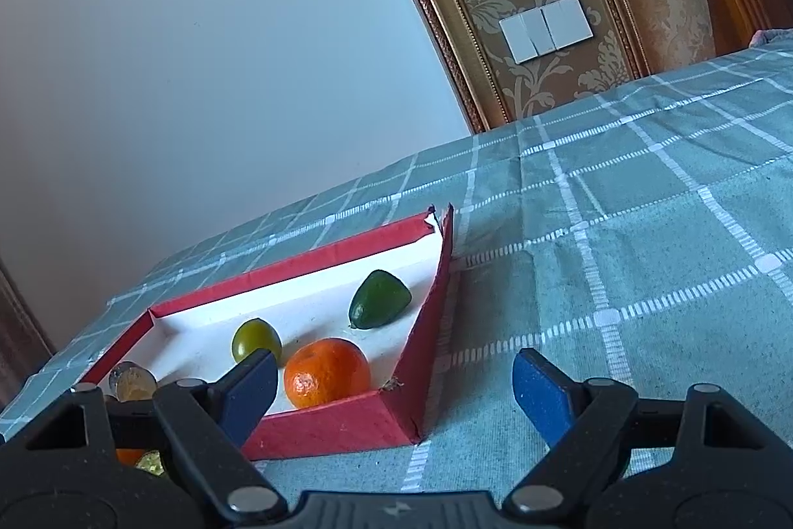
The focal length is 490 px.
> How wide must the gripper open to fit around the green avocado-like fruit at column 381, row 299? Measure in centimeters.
The real-world width of the green avocado-like fruit at column 381, row 299 is close to 4.0 cm.
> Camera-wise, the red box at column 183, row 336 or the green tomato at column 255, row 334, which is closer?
Of the red box at column 183, row 336 and the green tomato at column 255, row 334, the camera is closer to the green tomato.
